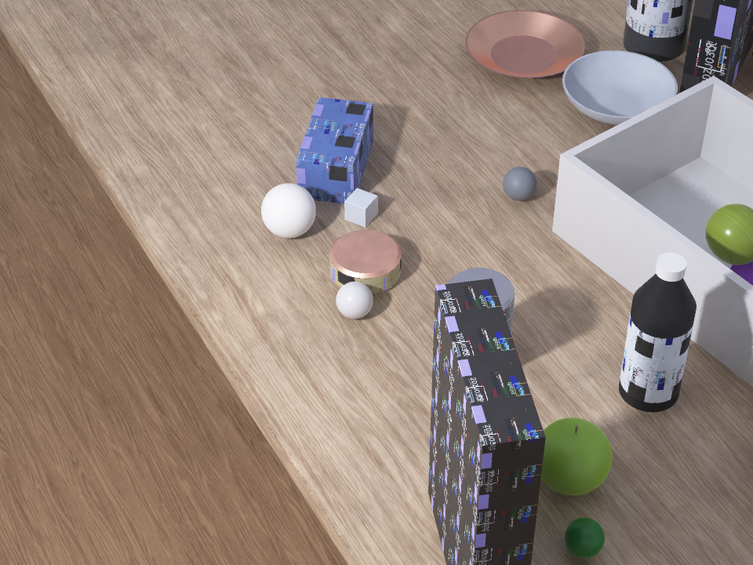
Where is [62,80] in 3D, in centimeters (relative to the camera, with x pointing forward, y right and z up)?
(207.6, -43.6, 28.1)

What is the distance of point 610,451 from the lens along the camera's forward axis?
1.519m

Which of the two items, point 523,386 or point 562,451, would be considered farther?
point 562,451

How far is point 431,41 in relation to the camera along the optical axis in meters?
2.144

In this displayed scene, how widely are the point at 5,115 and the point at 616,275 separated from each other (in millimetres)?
1693

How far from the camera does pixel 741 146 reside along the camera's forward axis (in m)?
1.873

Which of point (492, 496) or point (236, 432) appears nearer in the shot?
point (492, 496)

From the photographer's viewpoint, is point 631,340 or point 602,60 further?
point 602,60

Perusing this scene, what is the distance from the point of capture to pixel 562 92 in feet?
6.737

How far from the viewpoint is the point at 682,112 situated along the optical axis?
185.7cm

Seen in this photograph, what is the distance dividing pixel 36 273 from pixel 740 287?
4.942 ft

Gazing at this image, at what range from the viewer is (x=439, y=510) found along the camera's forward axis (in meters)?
1.481

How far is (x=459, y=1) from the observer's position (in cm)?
221.8

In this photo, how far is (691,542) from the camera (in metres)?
1.500

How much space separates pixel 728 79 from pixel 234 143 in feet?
2.187

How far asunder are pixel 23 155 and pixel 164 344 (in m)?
0.620

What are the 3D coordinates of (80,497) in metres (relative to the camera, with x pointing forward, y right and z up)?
(2.344, -0.464, -0.336)
